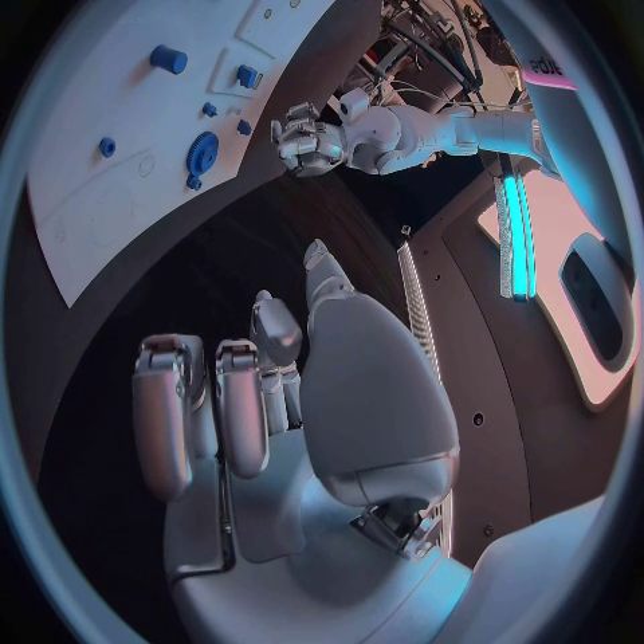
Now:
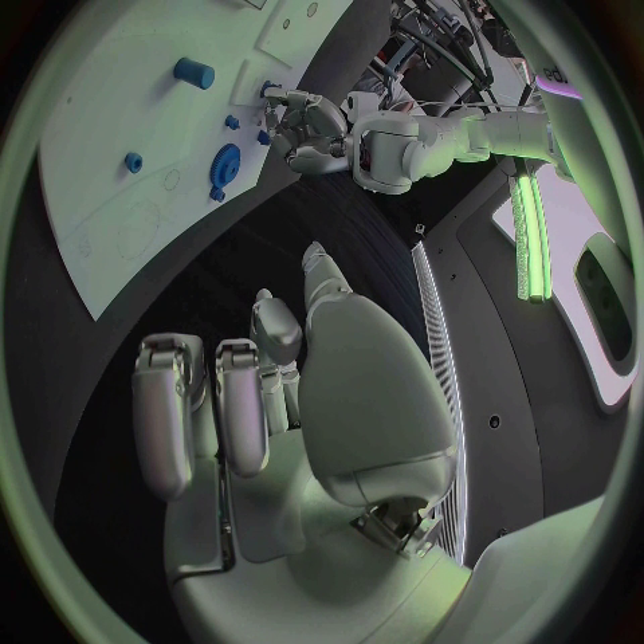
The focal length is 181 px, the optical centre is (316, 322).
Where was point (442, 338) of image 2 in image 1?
[426, 337]
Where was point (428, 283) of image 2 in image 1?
[413, 285]
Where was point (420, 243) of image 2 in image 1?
[406, 244]
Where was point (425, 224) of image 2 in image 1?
[412, 226]
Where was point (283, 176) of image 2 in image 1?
[268, 169]
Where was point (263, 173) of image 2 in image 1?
[244, 164]
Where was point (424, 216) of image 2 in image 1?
[410, 217]
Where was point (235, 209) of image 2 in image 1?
[214, 200]
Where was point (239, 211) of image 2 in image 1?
[219, 202]
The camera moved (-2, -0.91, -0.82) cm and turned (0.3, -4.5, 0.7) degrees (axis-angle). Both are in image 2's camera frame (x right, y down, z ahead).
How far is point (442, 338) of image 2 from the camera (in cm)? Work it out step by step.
In image 1: (426, 337)
Lens distortion: too large to triangulate
Depth ≈ 150.4 cm
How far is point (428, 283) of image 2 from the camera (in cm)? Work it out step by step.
In image 1: (413, 285)
Lens distortion: too large to triangulate
Depth ≈ 200.9 cm
